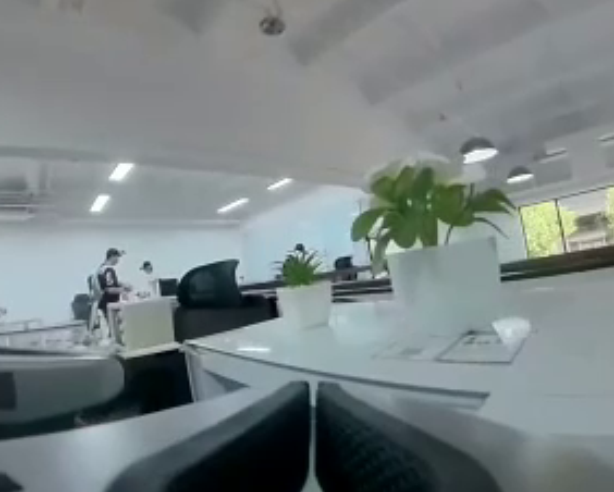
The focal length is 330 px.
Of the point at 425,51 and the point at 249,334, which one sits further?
the point at 425,51

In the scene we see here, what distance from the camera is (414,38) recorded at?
3257 mm

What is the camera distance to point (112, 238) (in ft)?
16.570

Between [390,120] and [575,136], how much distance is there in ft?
10.231

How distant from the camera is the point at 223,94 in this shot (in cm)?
319.6

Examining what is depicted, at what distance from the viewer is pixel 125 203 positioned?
5.085 meters

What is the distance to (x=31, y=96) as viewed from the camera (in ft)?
6.508

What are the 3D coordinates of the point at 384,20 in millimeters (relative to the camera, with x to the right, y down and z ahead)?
(833, -2454, 3055)

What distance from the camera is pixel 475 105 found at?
419.2 cm

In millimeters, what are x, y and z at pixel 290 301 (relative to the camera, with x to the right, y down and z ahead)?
(-18, 62, 362)

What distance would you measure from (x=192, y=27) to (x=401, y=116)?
3.273 m

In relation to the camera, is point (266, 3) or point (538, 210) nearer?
point (266, 3)

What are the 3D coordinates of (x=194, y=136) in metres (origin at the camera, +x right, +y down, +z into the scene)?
(-1.109, -1.070, 3.032)

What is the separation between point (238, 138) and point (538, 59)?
3810mm

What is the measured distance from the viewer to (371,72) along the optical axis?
3882 mm

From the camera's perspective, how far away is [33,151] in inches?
81.08

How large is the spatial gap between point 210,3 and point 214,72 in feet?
2.386

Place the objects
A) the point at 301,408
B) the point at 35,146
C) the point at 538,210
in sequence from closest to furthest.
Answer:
1. the point at 301,408
2. the point at 35,146
3. the point at 538,210

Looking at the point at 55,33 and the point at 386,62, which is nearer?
the point at 55,33

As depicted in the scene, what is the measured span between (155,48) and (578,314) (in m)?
3.523

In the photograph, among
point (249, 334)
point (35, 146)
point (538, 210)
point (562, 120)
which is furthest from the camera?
point (538, 210)

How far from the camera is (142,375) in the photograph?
336 millimetres

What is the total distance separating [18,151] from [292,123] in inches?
113.17
